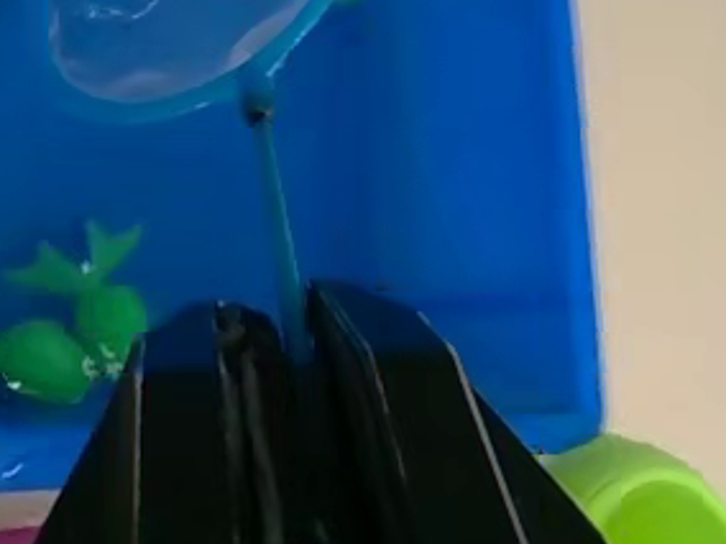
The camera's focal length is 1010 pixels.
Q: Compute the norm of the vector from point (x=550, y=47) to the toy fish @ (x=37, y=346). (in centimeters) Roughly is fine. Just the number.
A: 17
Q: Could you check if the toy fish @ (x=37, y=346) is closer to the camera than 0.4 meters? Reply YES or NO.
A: YES
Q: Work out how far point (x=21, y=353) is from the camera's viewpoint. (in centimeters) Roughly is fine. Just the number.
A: 23
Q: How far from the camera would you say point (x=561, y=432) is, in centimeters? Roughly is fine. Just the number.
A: 29
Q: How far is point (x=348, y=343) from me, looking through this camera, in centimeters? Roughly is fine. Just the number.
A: 8
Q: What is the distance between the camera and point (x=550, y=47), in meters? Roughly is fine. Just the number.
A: 0.31
